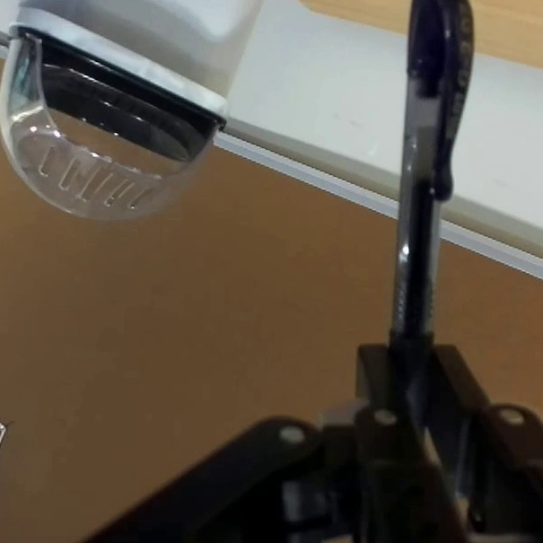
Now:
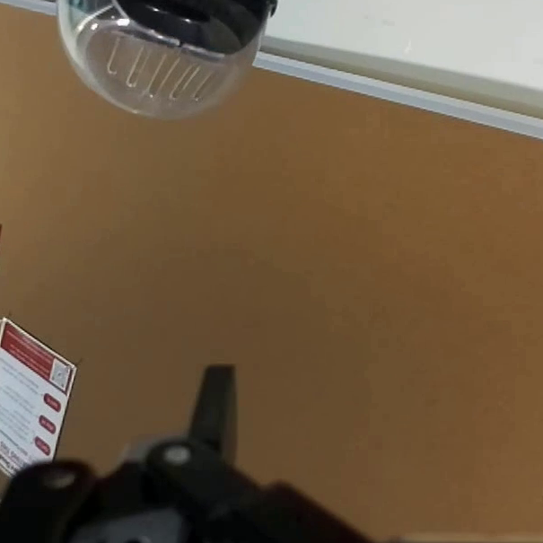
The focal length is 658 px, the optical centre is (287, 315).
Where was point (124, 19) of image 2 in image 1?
[56, 131]
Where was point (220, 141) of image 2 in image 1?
[179, 217]
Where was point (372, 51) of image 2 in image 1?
[338, 150]
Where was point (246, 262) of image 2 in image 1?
[192, 342]
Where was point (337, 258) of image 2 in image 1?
[283, 351]
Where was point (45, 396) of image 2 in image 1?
out of view
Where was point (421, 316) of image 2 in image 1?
hidden
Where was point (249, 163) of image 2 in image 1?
[206, 243]
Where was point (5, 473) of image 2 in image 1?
out of view
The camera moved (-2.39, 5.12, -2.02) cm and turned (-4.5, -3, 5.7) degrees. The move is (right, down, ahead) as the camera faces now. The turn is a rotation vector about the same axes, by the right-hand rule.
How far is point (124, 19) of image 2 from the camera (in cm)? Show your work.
Same point in image 1: (56, 131)
Lens distortion: small
Without the rotation = (56, 131) rotated by (4.5, 3, -5.7) degrees = (69, 100)
Disparity in y = 100 - 19 = 81 px
Pixels from centre = 100 - 315 = -215 px
Depth = (focal length * move down - pixels from centre * move ahead) / disparity = (658 * 5.12 - (-215) * (-2.02)) / 81 = (3368.96 - 434.3) / 81 = 2934.66 / 81 = 36.2 cm
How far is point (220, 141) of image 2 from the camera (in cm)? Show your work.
Same point in image 1: (179, 217)
Lens distortion: small
Without the rotation = (179, 217) rotated by (4.5, 3, -5.7) degrees = (201, 174)
Disparity in y = 174 - 141 = 33 px
Pixels from centre = 174 - 315 = -141 px
Depth = (focal length * move down - pixels from centre * move ahead) / disparity = (658 * 5.12 - (-141) * (-2.02)) / 33 = (3368.96 - 284.82) / 33 = 3084.14 / 33 = 93.5 cm
